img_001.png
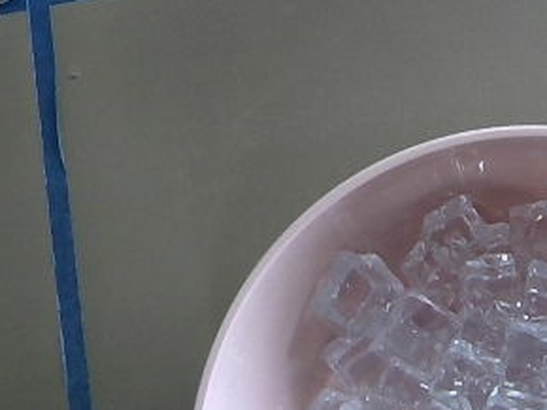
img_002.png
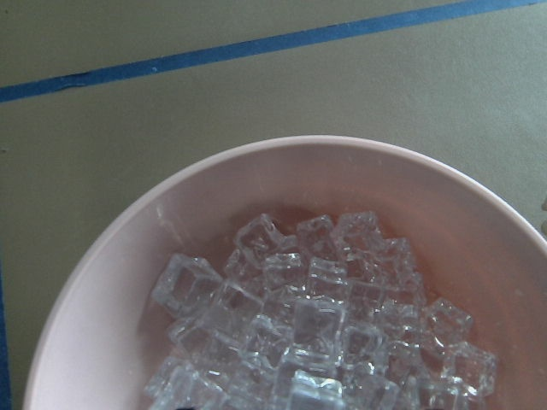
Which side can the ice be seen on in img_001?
Right.

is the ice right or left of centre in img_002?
Left.

